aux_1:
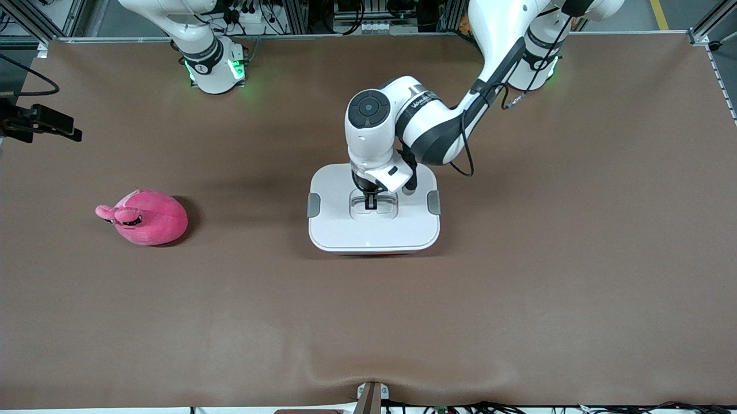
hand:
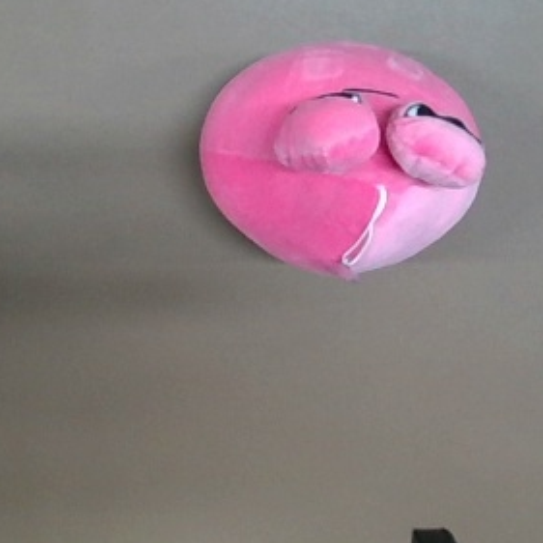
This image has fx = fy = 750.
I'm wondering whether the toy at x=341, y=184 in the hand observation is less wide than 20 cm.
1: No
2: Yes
2
